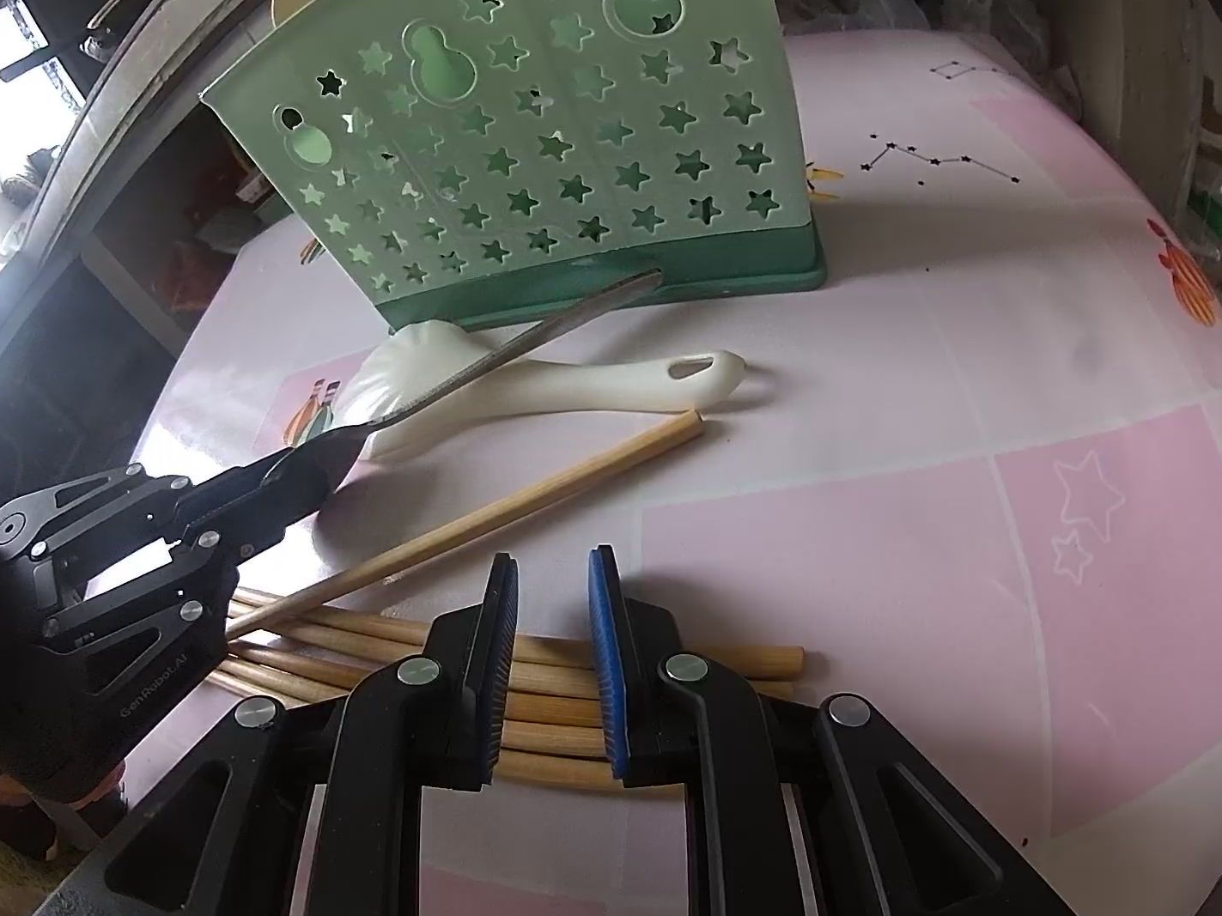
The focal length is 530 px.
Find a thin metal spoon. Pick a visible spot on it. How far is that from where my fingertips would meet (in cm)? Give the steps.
Where the fingertips would meet: at (561, 587), depth ≈ 12.9 cm
Thin metal spoon: at (506, 348), depth ≈ 17.0 cm
Forward = object depth − fingertip depth = 17.0 − 12.9 = 4.1 cm
Right of the fingertips ≈ -1.8 cm
Down from the fingertips ≈ -6.7 cm
Distance = √(forward² + right² + down²) = √(4.1² + (-1.8)² + (-6.7)²) = 8.1 cm
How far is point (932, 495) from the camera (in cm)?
10.5
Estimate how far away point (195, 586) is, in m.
0.121
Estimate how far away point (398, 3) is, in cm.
10.1
